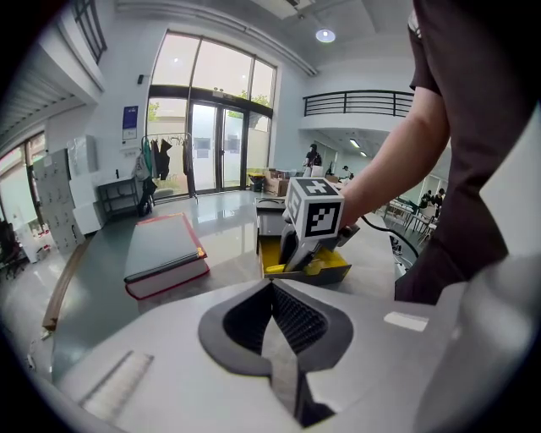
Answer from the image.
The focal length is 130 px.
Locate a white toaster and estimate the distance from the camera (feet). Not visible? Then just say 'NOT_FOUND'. NOT_FOUND
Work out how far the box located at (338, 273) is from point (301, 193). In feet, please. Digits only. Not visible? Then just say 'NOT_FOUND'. 0.7
